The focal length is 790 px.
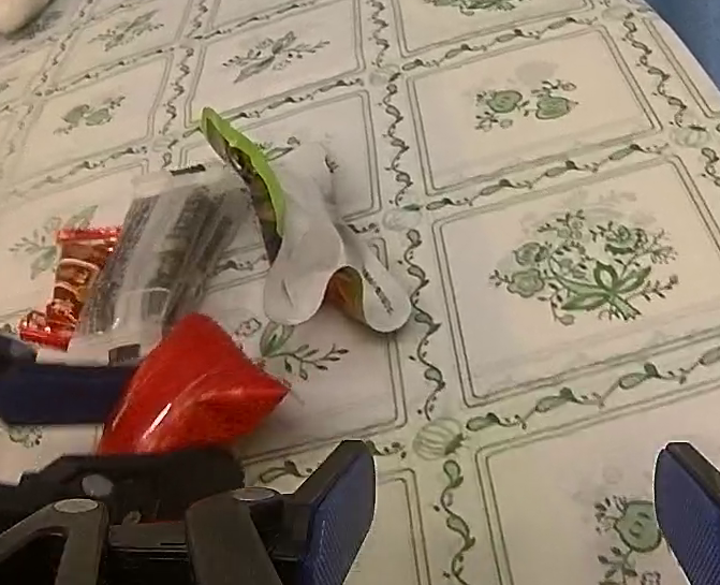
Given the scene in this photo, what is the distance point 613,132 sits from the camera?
10.50 inches

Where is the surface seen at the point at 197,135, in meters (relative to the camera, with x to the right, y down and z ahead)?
(-0.073, -0.068, 0.347)

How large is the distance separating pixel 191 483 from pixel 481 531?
7.3 cm

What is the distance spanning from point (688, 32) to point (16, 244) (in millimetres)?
700

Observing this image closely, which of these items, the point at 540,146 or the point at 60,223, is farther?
the point at 60,223

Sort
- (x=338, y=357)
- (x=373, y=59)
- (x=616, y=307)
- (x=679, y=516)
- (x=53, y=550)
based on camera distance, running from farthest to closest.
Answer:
(x=373, y=59), (x=338, y=357), (x=616, y=307), (x=679, y=516), (x=53, y=550)

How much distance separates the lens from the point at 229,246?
0.29 m

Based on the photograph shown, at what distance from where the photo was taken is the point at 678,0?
2.446 feet

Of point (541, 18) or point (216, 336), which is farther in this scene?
point (541, 18)

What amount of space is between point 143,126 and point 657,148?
0.766 ft

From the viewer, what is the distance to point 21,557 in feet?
0.27

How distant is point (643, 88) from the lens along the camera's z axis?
27.6 cm

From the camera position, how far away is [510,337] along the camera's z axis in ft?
0.73

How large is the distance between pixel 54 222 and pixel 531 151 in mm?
208

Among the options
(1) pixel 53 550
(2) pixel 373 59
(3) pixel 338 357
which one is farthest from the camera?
(2) pixel 373 59

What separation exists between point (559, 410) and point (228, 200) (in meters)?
0.15

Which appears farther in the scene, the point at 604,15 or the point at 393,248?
the point at 604,15

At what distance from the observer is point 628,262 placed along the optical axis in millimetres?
227

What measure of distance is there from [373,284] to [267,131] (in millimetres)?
117

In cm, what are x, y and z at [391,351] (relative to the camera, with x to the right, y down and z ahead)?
(0.9, 1.7, 23.5)

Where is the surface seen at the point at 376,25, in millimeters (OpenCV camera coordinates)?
(5, -123, 359)

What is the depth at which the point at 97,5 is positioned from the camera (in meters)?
0.50

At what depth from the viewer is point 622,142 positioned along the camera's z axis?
262 mm
